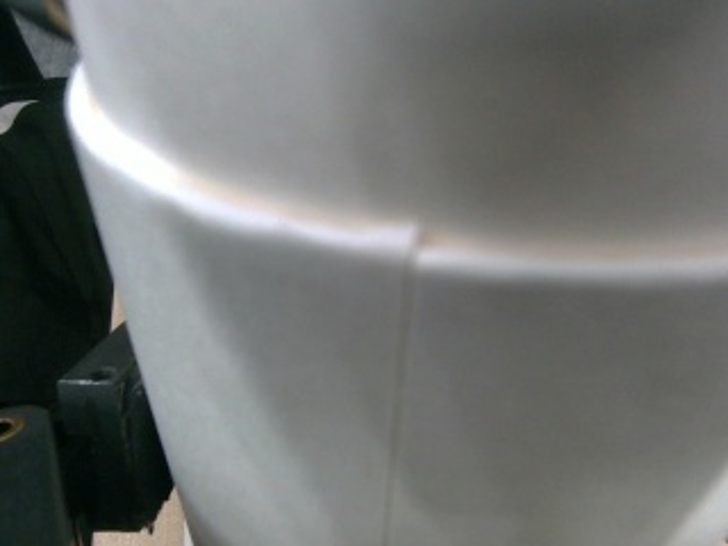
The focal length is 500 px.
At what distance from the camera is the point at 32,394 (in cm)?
23.5

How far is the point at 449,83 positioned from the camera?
0.04 m

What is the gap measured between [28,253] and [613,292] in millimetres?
293

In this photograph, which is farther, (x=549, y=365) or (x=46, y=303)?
(x=46, y=303)

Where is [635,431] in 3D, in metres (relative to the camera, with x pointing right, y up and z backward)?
(0.030, -0.017, -0.054)

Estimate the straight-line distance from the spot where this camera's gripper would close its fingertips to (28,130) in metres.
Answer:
0.32

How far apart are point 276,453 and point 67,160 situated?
1.032ft

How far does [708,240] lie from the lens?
0.04 m

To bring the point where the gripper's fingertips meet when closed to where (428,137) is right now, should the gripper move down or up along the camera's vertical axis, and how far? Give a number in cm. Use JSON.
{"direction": "up", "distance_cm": 1.8}

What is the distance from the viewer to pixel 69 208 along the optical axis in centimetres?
29.2

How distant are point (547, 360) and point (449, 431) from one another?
13 mm

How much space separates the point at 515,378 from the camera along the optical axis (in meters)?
0.05

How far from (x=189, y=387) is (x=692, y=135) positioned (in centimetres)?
5.9

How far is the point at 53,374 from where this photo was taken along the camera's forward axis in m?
0.24

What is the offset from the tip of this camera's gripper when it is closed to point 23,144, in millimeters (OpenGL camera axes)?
(-221, 86, -195)

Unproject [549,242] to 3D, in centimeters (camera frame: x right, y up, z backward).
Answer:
(1.7, 0.3, -4.5)

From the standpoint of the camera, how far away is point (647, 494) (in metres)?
0.06

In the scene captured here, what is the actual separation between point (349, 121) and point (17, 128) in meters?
0.36

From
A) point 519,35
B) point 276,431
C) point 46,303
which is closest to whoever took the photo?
point 519,35

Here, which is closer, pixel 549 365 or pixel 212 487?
pixel 549 365

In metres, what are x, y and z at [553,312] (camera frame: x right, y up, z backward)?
(0.018, -0.004, -0.046)

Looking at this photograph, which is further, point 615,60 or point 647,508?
point 647,508

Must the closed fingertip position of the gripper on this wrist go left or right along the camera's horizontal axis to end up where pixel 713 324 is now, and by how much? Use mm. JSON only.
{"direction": "right", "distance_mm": 24}

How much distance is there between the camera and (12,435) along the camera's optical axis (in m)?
0.07

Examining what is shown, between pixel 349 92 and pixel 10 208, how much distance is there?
0.29 m

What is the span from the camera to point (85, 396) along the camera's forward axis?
0.240ft

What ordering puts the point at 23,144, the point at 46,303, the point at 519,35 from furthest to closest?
the point at 23,144, the point at 46,303, the point at 519,35
